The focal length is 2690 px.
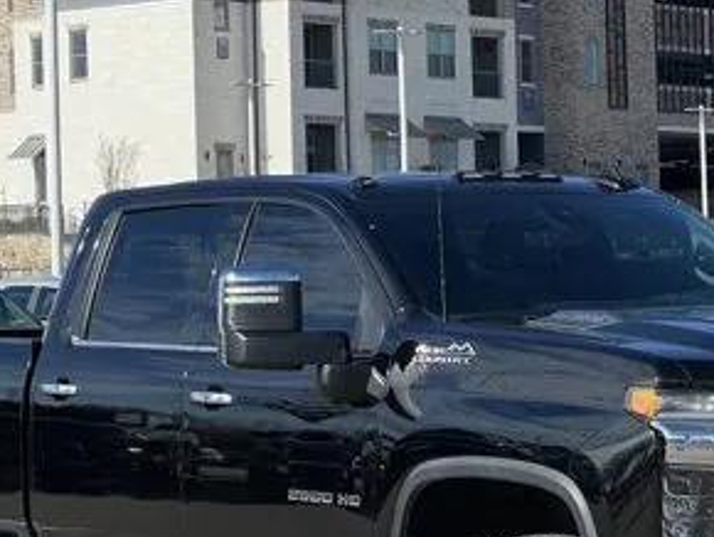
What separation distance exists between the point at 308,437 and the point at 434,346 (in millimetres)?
614

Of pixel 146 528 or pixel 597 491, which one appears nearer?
pixel 597 491

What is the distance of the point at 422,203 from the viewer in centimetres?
968

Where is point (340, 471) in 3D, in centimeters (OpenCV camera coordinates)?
(-5, 69, 907)

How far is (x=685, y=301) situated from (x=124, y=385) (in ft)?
6.98

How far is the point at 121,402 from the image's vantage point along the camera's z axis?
1000 centimetres

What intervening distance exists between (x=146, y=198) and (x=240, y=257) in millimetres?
640

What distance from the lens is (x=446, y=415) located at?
8.71 m

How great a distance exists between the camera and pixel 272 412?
9355mm

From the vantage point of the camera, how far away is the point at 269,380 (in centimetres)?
940

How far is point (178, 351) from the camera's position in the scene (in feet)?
32.5

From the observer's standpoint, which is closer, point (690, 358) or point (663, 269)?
point (690, 358)

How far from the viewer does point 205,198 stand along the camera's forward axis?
10.1 m

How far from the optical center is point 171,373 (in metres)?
9.85

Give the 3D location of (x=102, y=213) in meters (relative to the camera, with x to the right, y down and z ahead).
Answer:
(-0.99, -0.22, 10.53)

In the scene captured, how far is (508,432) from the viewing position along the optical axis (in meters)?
8.47

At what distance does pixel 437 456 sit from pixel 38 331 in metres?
3.03

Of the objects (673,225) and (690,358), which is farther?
(673,225)

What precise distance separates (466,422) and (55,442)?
2.26 metres

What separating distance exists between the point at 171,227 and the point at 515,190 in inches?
53.2

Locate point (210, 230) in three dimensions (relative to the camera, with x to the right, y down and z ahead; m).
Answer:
(-0.55, -0.14, 10.12)
